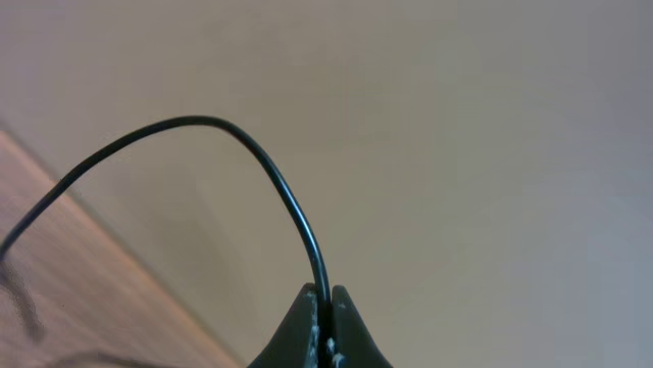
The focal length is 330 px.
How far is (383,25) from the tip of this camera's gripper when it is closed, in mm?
246

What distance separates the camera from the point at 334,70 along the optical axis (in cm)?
29.3

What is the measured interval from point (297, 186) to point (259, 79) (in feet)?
0.39

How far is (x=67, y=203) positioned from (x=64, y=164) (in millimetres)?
59

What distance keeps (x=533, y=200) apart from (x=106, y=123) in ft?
1.49

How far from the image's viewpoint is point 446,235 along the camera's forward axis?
37.8 centimetres

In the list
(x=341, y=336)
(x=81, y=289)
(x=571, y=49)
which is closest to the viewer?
(x=341, y=336)

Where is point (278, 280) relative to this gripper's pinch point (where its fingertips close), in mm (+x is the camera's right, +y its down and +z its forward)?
(-64, 93, 343)

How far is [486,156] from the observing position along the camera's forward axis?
32.5 centimetres

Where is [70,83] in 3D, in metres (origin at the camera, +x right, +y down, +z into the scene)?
(-0.250, -0.099, 0.320)

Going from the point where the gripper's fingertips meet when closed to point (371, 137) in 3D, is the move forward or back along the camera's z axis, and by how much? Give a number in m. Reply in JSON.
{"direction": "forward", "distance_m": 0.228}

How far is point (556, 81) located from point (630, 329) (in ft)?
1.26

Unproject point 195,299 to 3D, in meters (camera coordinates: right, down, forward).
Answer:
(-0.188, 0.163, 0.471)

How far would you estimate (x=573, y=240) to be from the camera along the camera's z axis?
370mm

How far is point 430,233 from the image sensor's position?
37.9cm

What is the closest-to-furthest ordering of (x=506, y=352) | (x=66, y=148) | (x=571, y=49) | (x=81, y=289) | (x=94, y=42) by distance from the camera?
(x=571, y=49) < (x=94, y=42) < (x=66, y=148) < (x=81, y=289) < (x=506, y=352)

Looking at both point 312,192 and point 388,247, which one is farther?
point 388,247

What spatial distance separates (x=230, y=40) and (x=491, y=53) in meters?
0.22

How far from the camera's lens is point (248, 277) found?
440 millimetres

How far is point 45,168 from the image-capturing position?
374 mm

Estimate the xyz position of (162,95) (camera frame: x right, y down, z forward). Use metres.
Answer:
(-0.159, -0.086, 0.319)

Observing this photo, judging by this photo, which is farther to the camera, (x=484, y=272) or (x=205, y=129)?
(x=484, y=272)

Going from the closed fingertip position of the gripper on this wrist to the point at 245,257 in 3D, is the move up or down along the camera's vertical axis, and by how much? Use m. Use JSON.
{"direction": "down", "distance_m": 0.058}

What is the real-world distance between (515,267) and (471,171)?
0.501 ft

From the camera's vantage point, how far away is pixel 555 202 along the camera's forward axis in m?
0.35

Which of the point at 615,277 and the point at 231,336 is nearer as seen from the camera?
the point at 615,277

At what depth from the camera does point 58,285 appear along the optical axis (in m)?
0.37
